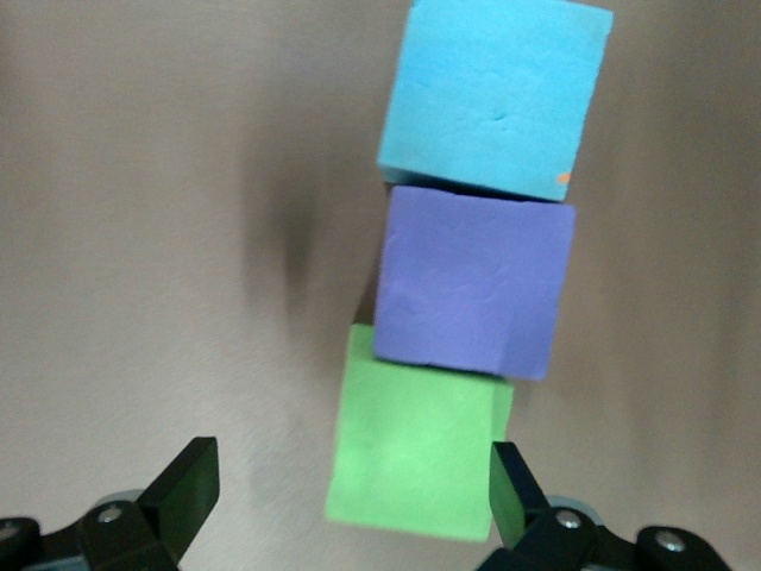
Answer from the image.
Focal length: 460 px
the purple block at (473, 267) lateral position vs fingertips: 4 centimeters right.
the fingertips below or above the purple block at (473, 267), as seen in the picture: Below.
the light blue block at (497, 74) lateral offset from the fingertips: 5 centimeters right.
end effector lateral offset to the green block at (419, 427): 2 centimeters right.
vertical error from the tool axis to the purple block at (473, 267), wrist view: 7 centimeters up.
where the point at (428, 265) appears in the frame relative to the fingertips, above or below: Above.
